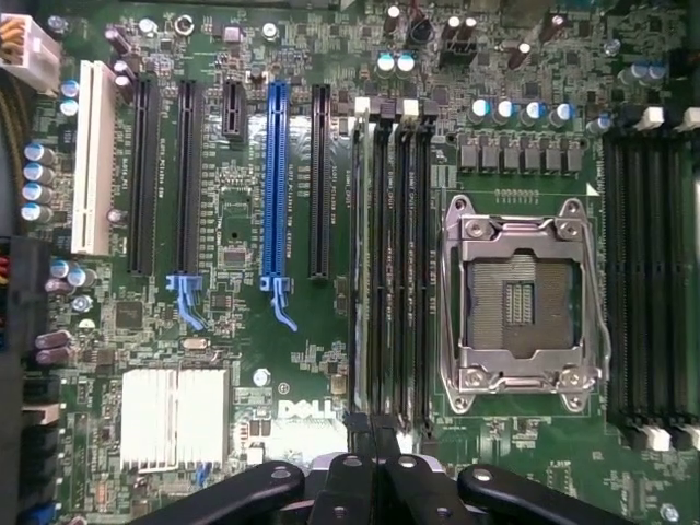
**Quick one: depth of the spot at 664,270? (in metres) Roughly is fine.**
~0.21 metres

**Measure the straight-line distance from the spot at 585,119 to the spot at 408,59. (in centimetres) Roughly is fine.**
~9 centimetres

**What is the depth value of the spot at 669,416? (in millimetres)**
~199 millimetres

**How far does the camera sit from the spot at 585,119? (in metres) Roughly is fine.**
~0.21 metres

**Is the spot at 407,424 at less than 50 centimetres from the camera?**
yes

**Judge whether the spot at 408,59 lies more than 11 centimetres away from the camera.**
yes

